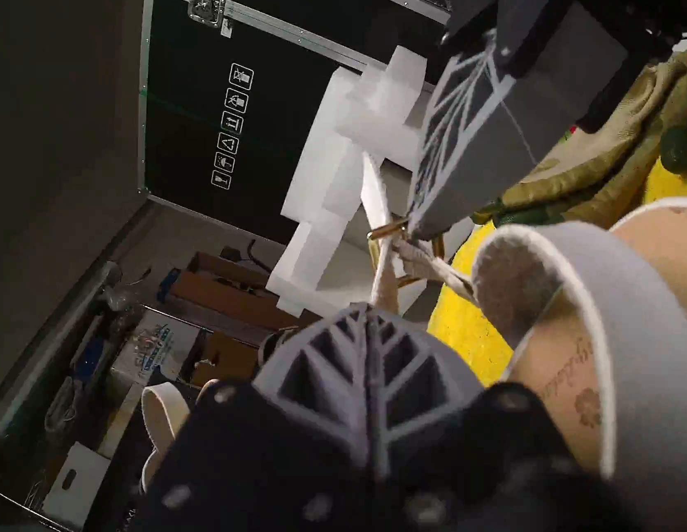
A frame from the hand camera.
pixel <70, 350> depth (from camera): 2.08 metres
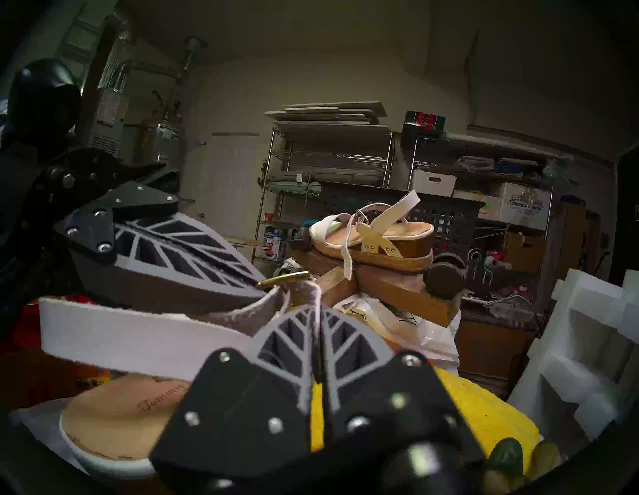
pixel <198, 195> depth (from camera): 3.35 metres
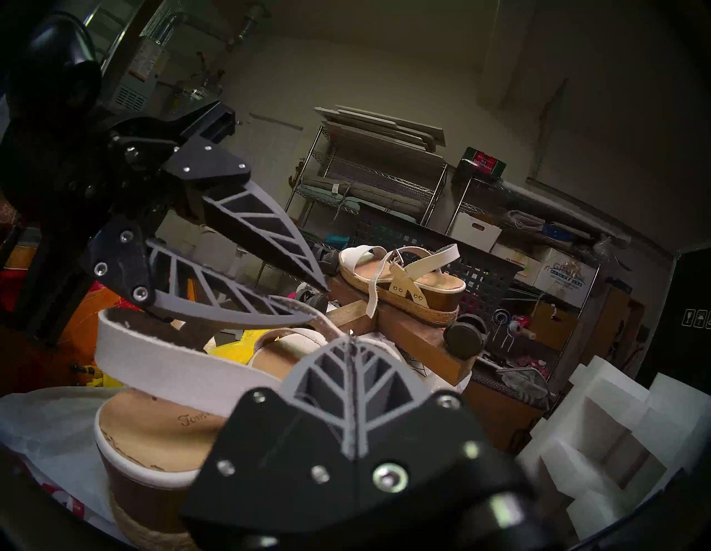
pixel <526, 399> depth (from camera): 1.43 metres
